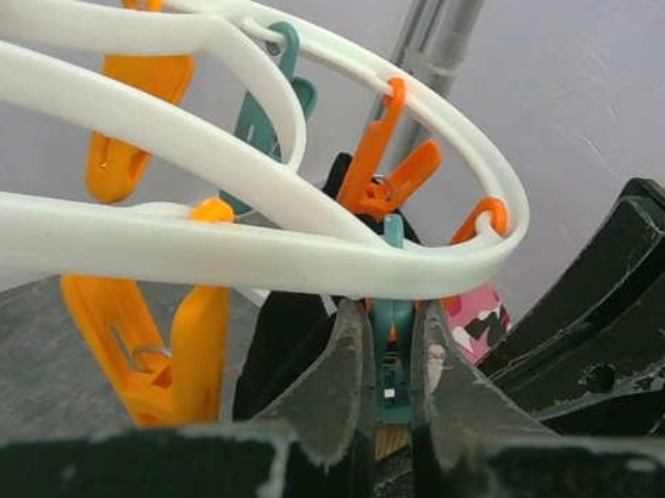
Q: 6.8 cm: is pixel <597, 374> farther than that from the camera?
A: yes
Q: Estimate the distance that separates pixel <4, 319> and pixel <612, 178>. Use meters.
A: 0.62 m
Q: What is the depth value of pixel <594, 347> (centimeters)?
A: 17 cm
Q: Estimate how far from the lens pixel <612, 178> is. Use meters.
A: 0.63 m
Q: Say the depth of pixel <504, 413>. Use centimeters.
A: 8 cm
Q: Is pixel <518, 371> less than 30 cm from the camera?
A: yes
